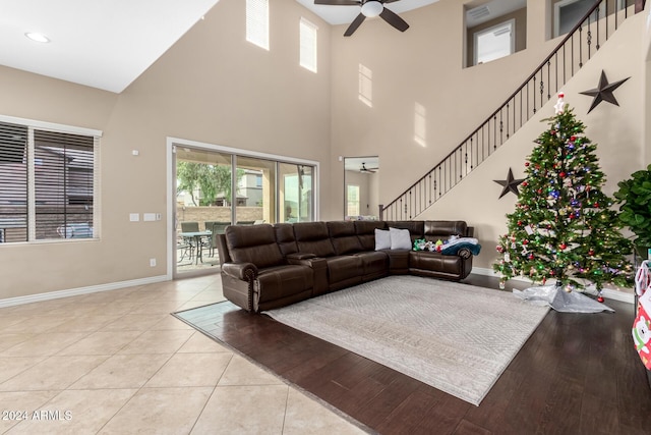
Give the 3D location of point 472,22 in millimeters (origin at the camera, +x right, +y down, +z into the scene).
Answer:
(3552, -4695, 7156)

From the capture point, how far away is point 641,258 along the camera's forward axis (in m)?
2.87

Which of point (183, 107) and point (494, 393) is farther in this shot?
point (183, 107)

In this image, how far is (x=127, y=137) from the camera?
4660 millimetres

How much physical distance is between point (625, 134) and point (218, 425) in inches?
218

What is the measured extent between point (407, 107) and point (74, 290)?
7.36 metres

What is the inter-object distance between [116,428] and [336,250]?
3648 millimetres

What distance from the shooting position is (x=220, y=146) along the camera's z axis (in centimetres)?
577

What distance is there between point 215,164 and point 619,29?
6480 mm

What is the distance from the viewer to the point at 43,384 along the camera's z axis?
6.73 feet

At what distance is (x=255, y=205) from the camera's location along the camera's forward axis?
656 centimetres

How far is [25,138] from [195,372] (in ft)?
13.3

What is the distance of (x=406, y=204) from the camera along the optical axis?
7293 mm

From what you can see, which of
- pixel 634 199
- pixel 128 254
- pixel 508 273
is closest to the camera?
pixel 634 199

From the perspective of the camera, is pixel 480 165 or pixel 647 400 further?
pixel 480 165

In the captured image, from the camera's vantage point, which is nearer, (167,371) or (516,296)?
(167,371)

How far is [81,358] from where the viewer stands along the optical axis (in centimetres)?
242

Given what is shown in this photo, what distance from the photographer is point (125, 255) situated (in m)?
4.68

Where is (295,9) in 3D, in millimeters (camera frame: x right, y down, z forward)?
(-735, -5083, 7254)

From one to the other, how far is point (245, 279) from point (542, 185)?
12.5 ft

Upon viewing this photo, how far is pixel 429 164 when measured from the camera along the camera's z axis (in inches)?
273

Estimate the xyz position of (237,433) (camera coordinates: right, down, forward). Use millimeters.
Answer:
(-474, 1162, 1596)

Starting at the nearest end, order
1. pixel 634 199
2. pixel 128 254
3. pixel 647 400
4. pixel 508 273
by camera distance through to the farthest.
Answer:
pixel 647 400, pixel 634 199, pixel 508 273, pixel 128 254
